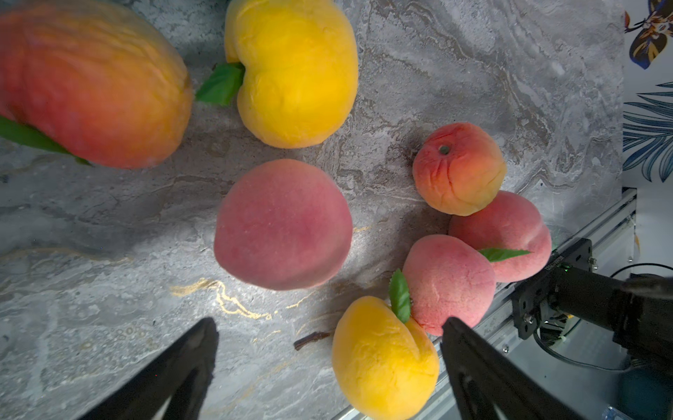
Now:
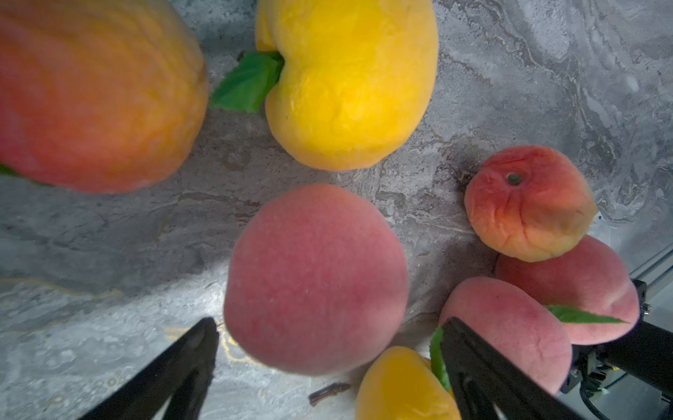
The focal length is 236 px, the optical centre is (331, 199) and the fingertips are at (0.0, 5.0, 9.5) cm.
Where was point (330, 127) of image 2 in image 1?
[279, 112]
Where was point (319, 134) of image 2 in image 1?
[272, 118]
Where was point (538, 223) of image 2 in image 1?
[461, 181]
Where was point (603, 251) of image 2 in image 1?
[519, 202]
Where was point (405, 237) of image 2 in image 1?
[366, 207]
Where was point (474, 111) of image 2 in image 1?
[416, 99]
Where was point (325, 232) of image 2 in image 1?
[282, 186]
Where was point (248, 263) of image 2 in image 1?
[229, 211]
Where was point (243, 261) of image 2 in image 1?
[226, 210]
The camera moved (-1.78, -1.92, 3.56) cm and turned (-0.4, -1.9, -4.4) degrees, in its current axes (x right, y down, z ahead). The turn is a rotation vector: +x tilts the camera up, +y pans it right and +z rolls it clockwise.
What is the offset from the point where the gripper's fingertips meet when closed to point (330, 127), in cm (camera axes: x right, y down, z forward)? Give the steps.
Same point in image 1: (279, 112)
Lens distortion: small
Without the rotation = (279, 112) rotated by (0.4, 1.9, 4.4) degrees = (294, 107)
Disparity in x = 294 - 330 = -36 px
Pixels from centre = 294 - 331 = -37 px
Depth = (focal length * move right - pixels from centre * move ahead) / disparity = (236 * (-1.78) - (-37) * 3.56) / (-36) = (-420.08 - (-131.72)) / (-36) = -288.36 / (-36) = 8.0 cm
Right of the camera = (x - centre x) * depth / focal length = (330 - 331) * 8.0 / 236 = 0.0 cm
Down from the camera = (y - centre y) * depth / focal length = (127 - 199) * 8.0 / 236 = -2.4 cm
Offset = (right, down, depth) - fingertips = (0.0, -2.4, 8.0) - (0.0, 5.0, 9.5) = (0.0, -7.4, -1.5) cm
Between the fingers? no
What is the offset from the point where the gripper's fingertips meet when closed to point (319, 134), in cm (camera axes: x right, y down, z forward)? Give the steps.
Same point in image 1: (272, 118)
Lens distortion: small
Without the rotation = (272, 118) rotated by (0.4, 1.9, 4.4) degrees = (287, 113)
Disparity in x = 287 - 319 = -32 px
Pixels from centre = 287 - 331 = -44 px
Depth = (focal length * move right - pixels from centre * move ahead) / disparity = (236 * (-1.78) - (-44) * 3.56) / (-32) = (-420.08 - (-156.64)) / (-32) = -263.44 / (-32) = 8.2 cm
Right of the camera ~ -0.4 cm
Down from the camera ~ -2.1 cm
Offset = (right, down, depth) - fingertips = (-0.4, -2.1, 8.2) - (0.0, 5.0, 9.5) = (-0.4, -7.1, -1.3) cm
Between the fingers? no
